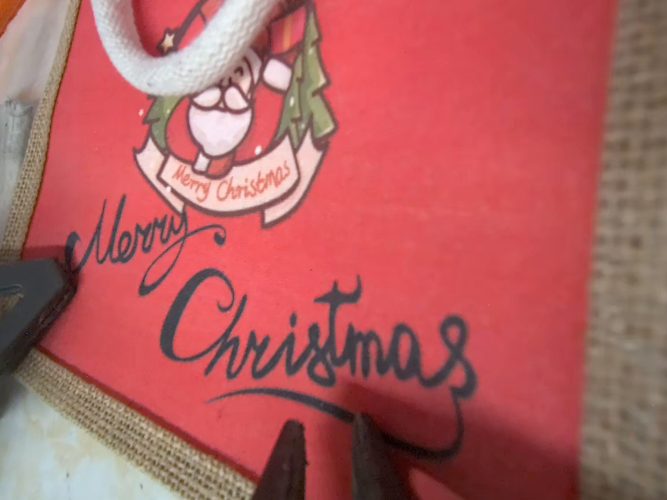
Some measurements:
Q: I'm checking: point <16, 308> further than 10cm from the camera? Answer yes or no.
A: Yes
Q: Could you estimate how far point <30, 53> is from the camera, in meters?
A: 0.292m
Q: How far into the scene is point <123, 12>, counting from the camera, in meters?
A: 0.160m
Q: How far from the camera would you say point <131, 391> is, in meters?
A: 0.144m
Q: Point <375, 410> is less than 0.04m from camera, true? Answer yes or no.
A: No
